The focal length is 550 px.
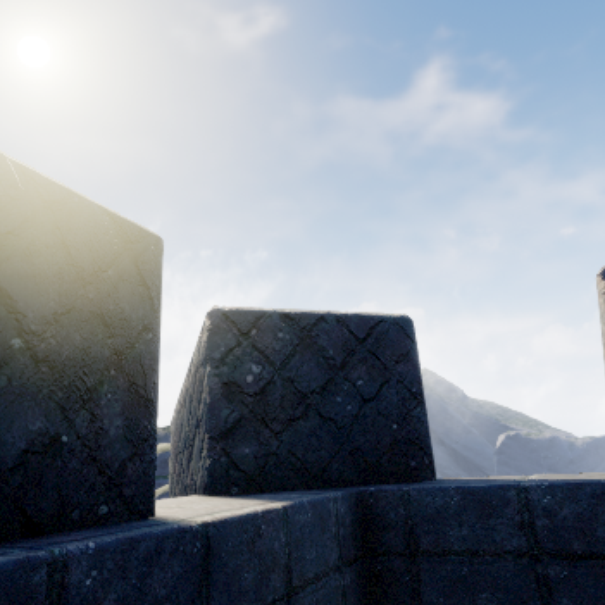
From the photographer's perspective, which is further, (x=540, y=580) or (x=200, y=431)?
(x=200, y=431)

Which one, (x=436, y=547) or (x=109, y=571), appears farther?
(x=436, y=547)

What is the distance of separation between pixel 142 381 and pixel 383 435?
184cm

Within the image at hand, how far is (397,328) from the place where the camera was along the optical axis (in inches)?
141

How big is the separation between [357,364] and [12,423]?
2266mm

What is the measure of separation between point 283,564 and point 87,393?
0.92m

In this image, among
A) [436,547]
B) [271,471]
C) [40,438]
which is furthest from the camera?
[271,471]

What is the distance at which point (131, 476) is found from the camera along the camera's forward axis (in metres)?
1.77

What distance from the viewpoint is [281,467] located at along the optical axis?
306 centimetres

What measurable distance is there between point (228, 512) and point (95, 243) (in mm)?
954

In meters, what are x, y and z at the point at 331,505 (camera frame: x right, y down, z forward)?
(0.12, 0.85, 2.50)

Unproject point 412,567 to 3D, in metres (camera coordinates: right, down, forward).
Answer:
(0.49, 1.18, 2.71)

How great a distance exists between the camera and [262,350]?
10.5 feet

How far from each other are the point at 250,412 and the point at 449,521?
3.58ft

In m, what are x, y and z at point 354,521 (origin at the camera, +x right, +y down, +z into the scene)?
(0.23, 0.99, 2.72)

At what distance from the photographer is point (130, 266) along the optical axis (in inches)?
74.1

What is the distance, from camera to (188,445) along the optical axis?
134 inches

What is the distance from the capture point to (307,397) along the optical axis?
127 inches

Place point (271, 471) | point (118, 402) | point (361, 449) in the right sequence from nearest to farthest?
point (118, 402)
point (271, 471)
point (361, 449)

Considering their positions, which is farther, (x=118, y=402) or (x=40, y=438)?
(x=118, y=402)

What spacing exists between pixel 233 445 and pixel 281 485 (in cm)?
33

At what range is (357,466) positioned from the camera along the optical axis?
10.6 feet

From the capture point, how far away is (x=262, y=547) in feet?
6.22
